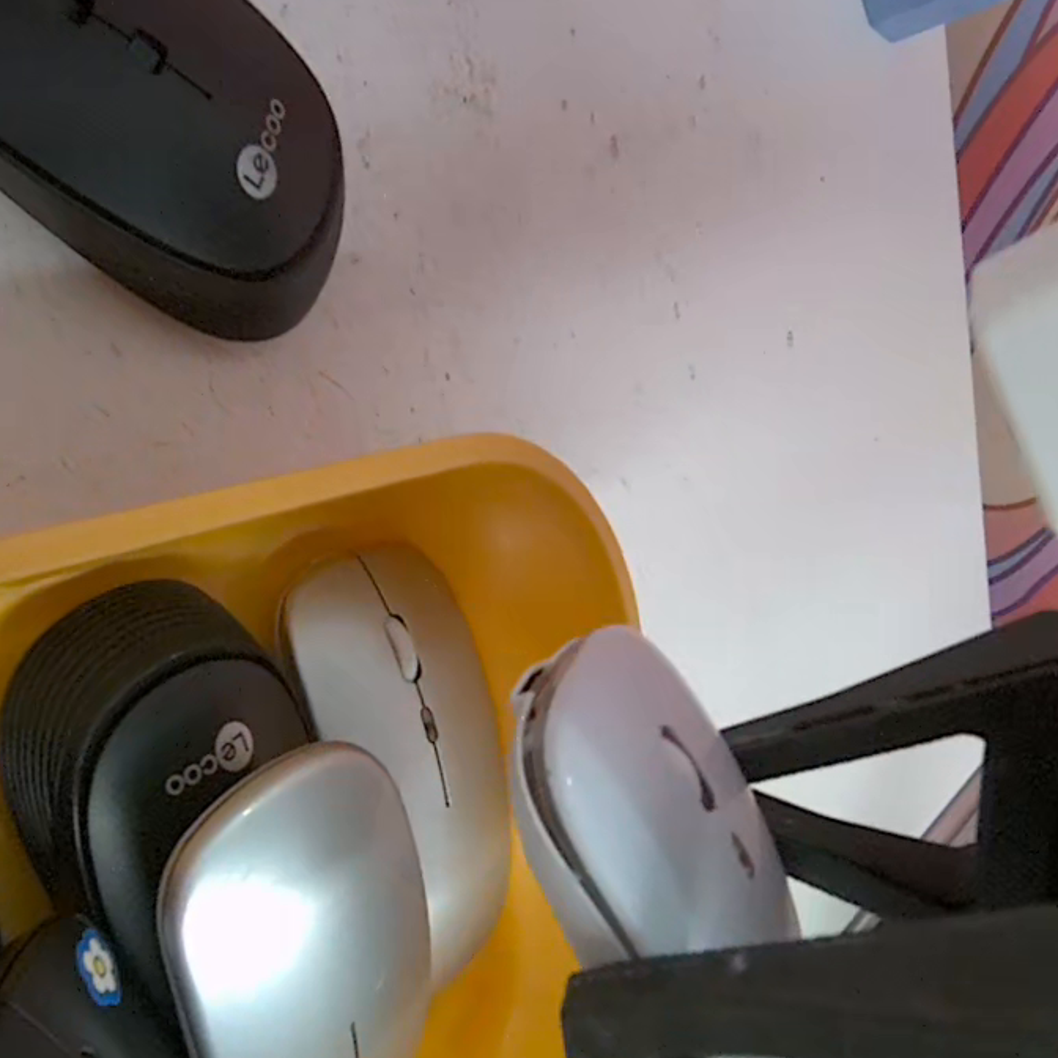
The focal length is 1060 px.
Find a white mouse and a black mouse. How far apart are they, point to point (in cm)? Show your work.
White mouse: pixel (375, 635), depth ≈ 24.8 cm
Black mouse: pixel (92, 65), depth ≈ 19.1 cm
Difference across the image ≈ 10.5 cm
Depth difference = 24.8 - 19.1 = 5.7 cm
Distance = √(difference across the image² + depth difference²) = √(10.5² + 5.7²) = 11.9 cm
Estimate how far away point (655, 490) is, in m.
0.366
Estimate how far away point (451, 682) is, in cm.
26.3
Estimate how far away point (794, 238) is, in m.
0.432
